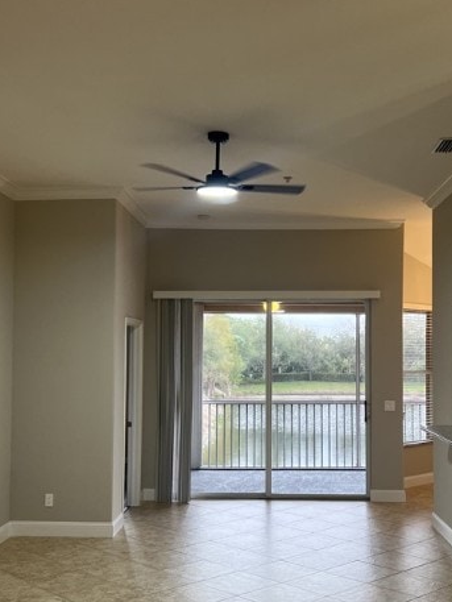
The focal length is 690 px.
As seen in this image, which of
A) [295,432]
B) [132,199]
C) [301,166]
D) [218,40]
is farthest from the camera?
[295,432]

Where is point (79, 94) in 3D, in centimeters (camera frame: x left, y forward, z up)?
(82, 404, 117)

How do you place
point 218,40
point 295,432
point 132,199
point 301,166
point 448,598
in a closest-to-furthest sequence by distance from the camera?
1. point 218,40
2. point 448,598
3. point 301,166
4. point 132,199
5. point 295,432

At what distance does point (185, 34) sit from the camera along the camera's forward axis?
10.6 ft

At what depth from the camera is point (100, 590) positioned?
4.74 meters

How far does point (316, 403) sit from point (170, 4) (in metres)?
5.76

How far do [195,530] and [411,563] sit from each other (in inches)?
81.0

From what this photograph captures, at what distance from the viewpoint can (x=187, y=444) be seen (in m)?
7.58

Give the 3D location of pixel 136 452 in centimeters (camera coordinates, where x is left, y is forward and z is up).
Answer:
(95, 744, -163)

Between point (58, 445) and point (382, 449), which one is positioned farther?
point (382, 449)

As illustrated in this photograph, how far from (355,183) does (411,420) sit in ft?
13.1

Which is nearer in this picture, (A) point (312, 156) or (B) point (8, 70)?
(B) point (8, 70)

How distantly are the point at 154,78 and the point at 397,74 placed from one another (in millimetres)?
1275

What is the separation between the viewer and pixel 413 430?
28.5 feet

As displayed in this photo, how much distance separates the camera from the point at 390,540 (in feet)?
19.5

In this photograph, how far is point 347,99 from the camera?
13.1ft

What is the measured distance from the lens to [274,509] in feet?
24.0

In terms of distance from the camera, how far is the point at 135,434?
7.44m

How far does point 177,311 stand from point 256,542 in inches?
109

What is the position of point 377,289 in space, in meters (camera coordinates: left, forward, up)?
(-1.69, 7.65, 0.13)

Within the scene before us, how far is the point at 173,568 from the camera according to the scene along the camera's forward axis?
523 cm

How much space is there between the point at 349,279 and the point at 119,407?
2959mm

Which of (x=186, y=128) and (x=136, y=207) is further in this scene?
(x=136, y=207)
